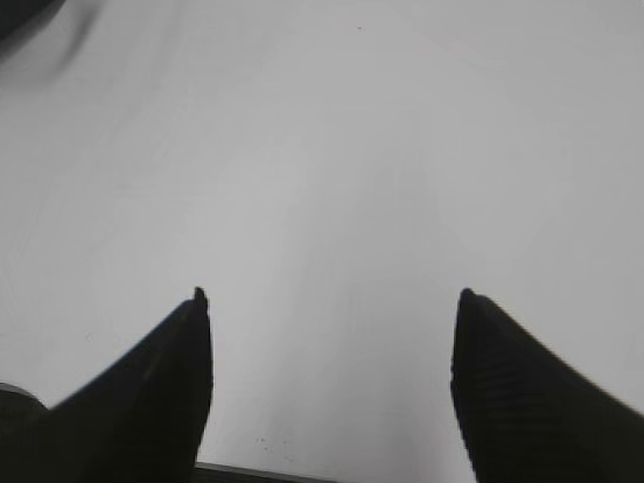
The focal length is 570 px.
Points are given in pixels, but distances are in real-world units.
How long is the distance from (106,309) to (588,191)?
0.351 m

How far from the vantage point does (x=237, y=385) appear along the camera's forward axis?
0.335 metres

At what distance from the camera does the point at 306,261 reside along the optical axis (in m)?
0.380

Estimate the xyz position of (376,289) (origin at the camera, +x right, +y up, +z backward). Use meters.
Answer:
(0.035, -0.032, -0.373)

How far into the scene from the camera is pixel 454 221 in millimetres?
407

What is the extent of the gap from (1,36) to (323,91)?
0.253m

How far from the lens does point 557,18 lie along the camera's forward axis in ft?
1.783

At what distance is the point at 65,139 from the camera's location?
41.7 centimetres

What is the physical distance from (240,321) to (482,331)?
0.267 metres

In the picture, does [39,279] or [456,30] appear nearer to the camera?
[39,279]

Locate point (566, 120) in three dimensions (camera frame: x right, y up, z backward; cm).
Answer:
(20.4, 10.1, -47.0)

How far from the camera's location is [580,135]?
1.517 feet

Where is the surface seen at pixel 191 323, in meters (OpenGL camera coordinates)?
(-0.023, -0.015, -0.105)

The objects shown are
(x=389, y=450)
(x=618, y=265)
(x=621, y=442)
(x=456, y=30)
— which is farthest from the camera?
(x=456, y=30)

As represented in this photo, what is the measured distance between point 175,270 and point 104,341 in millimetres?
59

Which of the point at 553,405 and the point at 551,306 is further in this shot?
the point at 551,306

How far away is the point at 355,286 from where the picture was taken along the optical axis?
37.4cm

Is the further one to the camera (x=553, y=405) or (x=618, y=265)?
(x=618, y=265)

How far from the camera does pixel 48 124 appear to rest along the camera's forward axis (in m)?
0.423

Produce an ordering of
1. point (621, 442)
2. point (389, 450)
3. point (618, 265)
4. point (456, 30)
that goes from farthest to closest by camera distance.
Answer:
point (456, 30)
point (618, 265)
point (389, 450)
point (621, 442)

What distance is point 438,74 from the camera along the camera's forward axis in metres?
0.487

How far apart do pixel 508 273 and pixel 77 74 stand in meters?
0.357

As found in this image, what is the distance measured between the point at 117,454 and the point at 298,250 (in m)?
0.313
